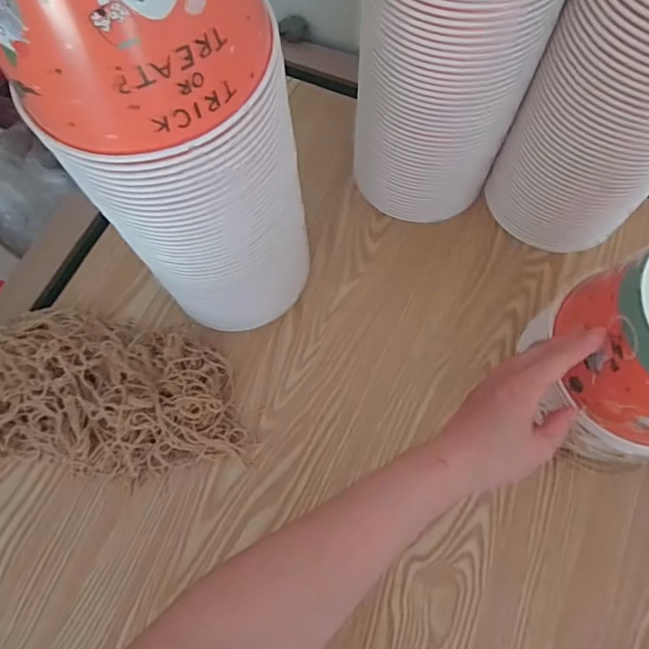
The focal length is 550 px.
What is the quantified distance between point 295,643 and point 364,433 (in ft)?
0.840

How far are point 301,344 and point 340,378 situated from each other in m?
0.056

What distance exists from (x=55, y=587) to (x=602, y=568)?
51.8 cm

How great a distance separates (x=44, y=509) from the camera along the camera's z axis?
1.931 feet

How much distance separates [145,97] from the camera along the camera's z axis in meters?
0.260

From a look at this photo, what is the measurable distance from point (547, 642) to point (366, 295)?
1.184 ft

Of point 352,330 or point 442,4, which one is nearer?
point 442,4

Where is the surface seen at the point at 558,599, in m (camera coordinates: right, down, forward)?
(0.215, 0.244, 0.548)

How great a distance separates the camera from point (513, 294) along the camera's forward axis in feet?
2.045

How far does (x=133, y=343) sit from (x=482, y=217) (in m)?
0.422

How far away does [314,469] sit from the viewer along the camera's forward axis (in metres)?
0.589

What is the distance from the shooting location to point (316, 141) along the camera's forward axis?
0.677m

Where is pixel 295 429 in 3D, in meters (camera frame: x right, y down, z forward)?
(-0.029, 0.102, 0.596)

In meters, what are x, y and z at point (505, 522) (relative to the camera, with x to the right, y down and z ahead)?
(0.175, 0.183, 0.566)

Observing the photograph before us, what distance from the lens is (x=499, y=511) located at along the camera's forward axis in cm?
56.9

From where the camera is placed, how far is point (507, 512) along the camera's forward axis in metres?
0.568

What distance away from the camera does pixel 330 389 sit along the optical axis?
0.608m

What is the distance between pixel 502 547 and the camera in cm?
56.1

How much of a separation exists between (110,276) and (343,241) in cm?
27.6

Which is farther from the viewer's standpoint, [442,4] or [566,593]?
[566,593]
